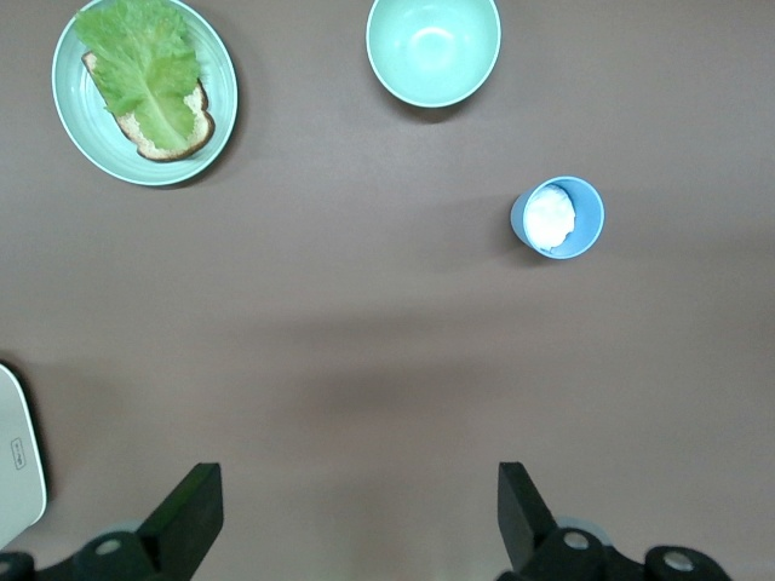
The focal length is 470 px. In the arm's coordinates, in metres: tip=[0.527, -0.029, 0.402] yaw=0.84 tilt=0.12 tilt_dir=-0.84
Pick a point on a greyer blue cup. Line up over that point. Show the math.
Greyer blue cup: at (585, 199)
Where the gripper would land: (387, 276)
Error right in the picture ≈ 0.214 m
Error up in the picture ≈ 0.089 m
Picture right, in the arm's axes = (cos(yaw), sin(yaw)) = (cos(0.84), sin(0.84)) = (0.667, 0.745)
Picture up, in the arm's axes = (-sin(yaw), cos(yaw)) = (-0.745, 0.667)
Move = error right · picture right + error up · picture up = 0.214 · (0.667, 0.745) + 0.089 · (-0.745, 0.667) = (0.076, 0.219) m
New position = tip + move = (0.527, -0.029) + (0.076, 0.219) = (0.603, 0.190) m
Distance to move = √(0.076² + 0.219²) = 0.232 m
Lined up already (within 0.02 m)? 0.232 ≥ 0.02, so no
